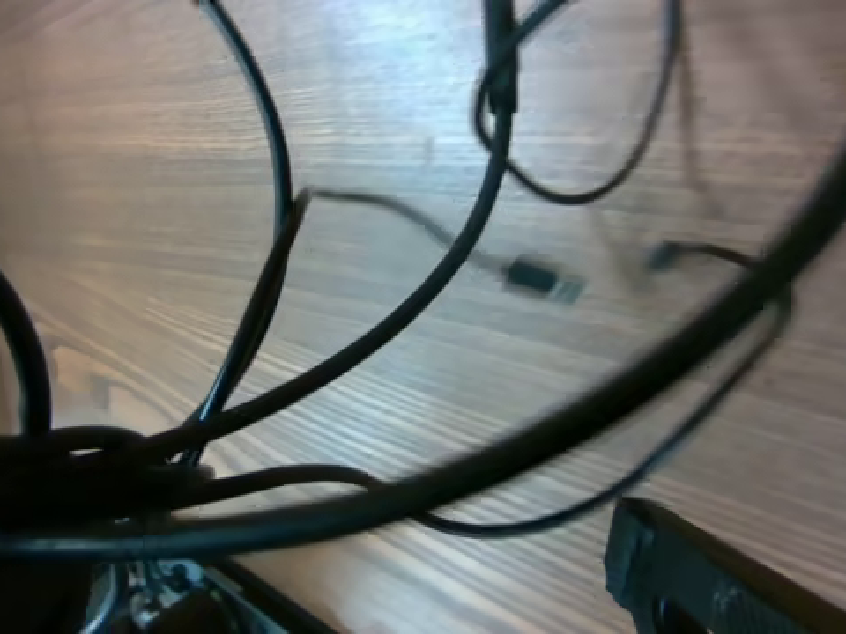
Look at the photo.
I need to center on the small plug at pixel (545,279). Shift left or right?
right
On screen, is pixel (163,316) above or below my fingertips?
above
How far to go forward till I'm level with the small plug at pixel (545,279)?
17.3 cm
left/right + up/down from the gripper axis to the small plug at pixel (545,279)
right by 8.2 cm, down by 2.2 cm
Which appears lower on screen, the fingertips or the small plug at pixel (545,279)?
the fingertips
